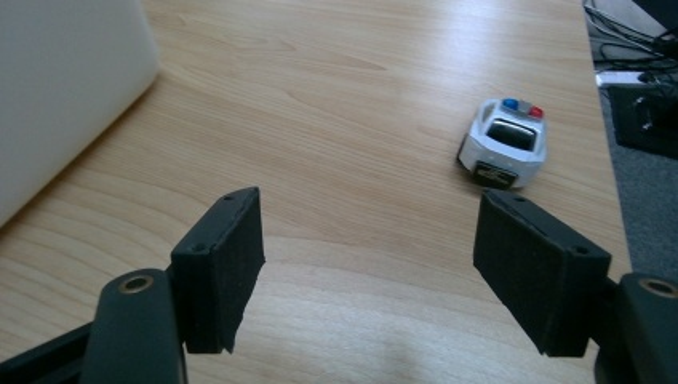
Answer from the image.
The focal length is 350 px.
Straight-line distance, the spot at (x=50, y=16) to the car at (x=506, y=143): 22 cm.
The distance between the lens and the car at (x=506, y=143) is 18 cm.
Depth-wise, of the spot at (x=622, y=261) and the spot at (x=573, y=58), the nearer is the spot at (x=622, y=261).
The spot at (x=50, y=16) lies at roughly 15 cm from the camera.
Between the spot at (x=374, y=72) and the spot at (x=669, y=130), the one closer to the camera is the spot at (x=374, y=72).
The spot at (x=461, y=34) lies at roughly 29 cm from the camera.
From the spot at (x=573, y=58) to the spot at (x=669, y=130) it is 122 cm.
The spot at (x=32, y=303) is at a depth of 15 cm.
